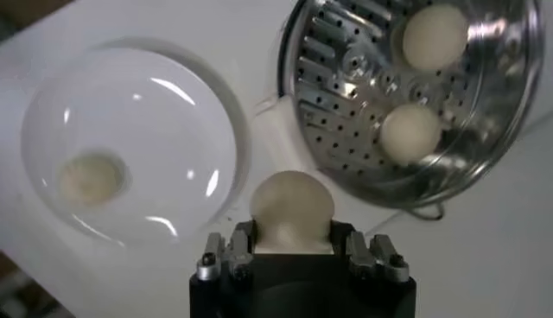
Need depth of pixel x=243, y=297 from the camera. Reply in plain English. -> From where the picture was taken, pixel x=243, y=297 is about 131 millimeters away.
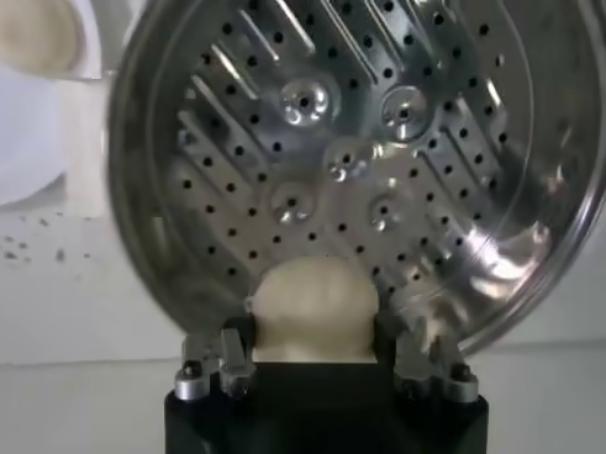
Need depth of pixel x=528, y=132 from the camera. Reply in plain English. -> From where the picture was taken, pixel x=528, y=132 is about 307 millimeters away.
